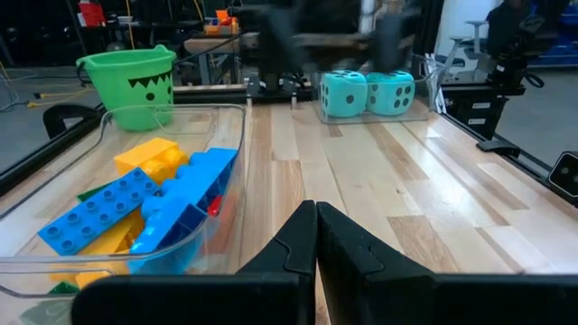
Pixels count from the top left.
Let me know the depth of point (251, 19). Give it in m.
approximately 0.280 m
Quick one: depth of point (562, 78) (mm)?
approximately 4057 mm
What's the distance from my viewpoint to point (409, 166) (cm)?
approximately 44.2 cm
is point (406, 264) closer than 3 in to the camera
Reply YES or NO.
YES
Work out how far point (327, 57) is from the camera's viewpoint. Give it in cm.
approximately 31.2 cm
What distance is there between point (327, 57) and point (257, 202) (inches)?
approximately 7.5 in
